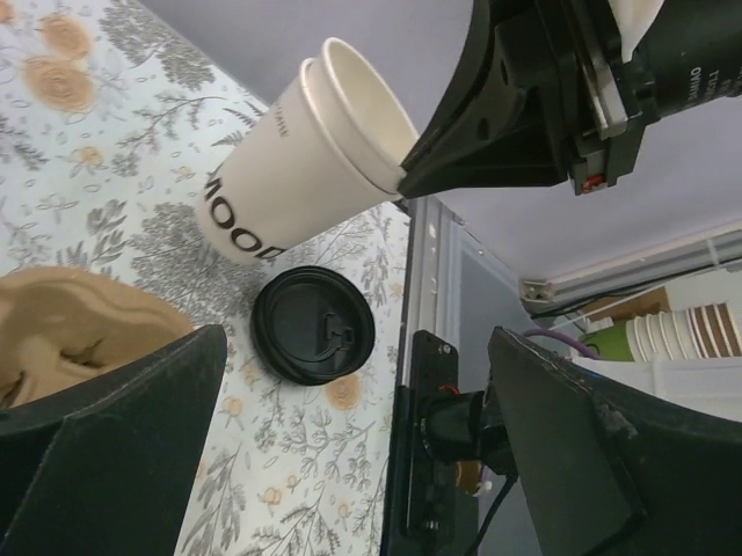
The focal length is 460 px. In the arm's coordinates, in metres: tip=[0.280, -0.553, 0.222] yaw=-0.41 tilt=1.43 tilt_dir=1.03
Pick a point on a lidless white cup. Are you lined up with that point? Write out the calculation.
Lidless white cup: pixel (286, 184)
Where the gripper would land if lowered straight down: (137, 422)
Gap right in the picture ≈ 0.002 m
Gap up in the picture ≈ 0.105 m
Picture right, in the arm's axes = (cos(yaw), sin(yaw)) = (cos(-0.41), sin(-0.41)) = (0.917, -0.399)
Picture up, in the arm's axes = (-sin(yaw), cos(yaw)) = (0.399, 0.917)
Move = gap right × picture right + gap up × picture up = 0.002 × (0.917, -0.399) + 0.105 × (0.399, 0.917) = (0.044, 0.095) m
Goal = tip + move = (0.280, -0.553) + (0.044, 0.095) = (0.324, -0.458) m
Length of the move = √(0.044² + 0.095²) = 0.105 m
Lined up (within 0.02 m)? 0.105 ≥ 0.02, so no
